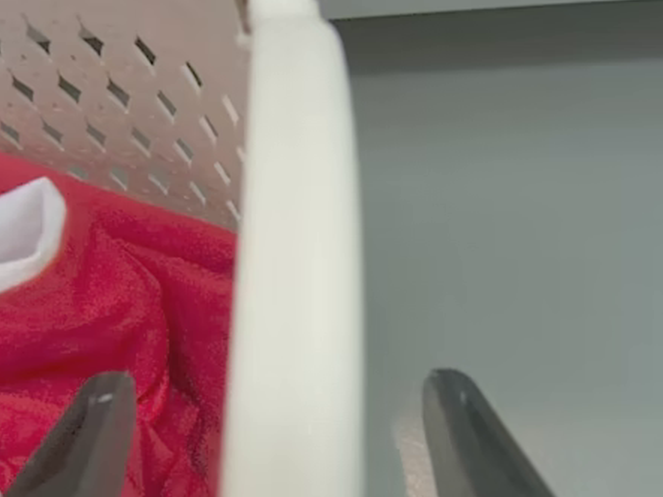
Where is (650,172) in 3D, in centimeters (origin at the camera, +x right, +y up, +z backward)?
(9.3, 2.1, -22.5)

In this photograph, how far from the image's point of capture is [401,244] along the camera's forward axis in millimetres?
227

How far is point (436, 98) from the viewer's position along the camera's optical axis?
0.251 metres

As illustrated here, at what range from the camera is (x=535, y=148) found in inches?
9.28

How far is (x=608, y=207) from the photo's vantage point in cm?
22.2

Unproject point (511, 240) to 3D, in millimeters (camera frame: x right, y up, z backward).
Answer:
(53, 2, -222)

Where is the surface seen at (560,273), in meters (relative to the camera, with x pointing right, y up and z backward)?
(0.065, -0.007, -0.214)

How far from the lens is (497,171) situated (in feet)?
0.768

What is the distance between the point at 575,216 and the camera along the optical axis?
0.222 m

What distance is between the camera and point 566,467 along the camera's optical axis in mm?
186

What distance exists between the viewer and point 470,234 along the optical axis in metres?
0.225

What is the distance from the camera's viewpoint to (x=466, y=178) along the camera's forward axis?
23.4 centimetres
